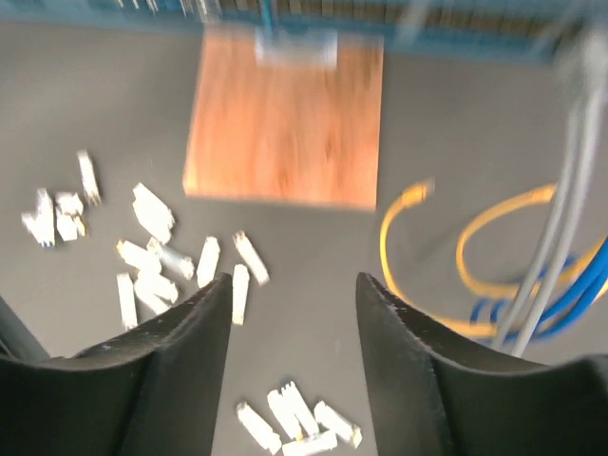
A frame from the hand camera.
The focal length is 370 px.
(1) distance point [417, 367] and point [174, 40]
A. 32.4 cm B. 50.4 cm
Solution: B. 50.4 cm
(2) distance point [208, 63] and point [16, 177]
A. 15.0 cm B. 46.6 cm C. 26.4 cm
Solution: C. 26.4 cm
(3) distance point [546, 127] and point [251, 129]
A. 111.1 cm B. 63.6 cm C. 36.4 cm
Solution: C. 36.4 cm
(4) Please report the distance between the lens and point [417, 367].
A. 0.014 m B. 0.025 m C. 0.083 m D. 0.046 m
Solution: C. 0.083 m
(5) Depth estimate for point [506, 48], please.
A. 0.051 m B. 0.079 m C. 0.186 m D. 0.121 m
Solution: C. 0.186 m
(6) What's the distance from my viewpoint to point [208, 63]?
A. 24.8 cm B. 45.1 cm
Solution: B. 45.1 cm
